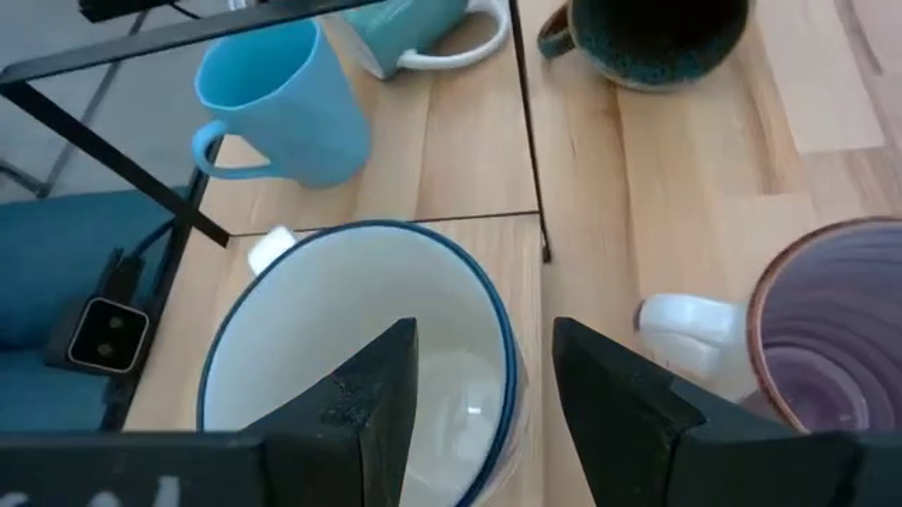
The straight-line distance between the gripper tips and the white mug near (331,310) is 6 cm.
